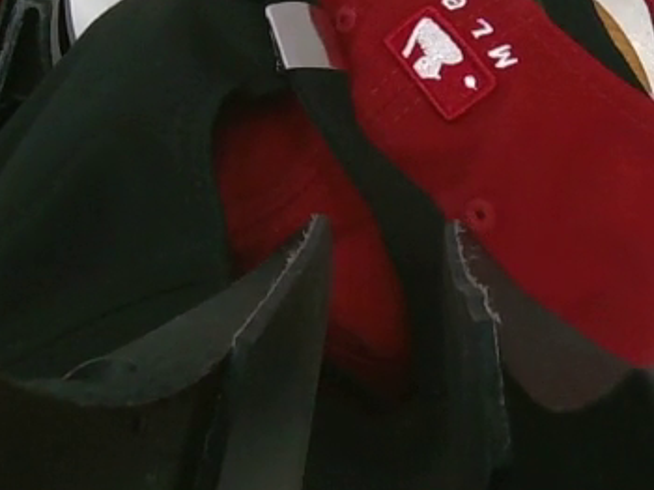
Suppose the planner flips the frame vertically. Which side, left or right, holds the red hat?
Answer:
right
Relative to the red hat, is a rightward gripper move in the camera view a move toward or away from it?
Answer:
toward
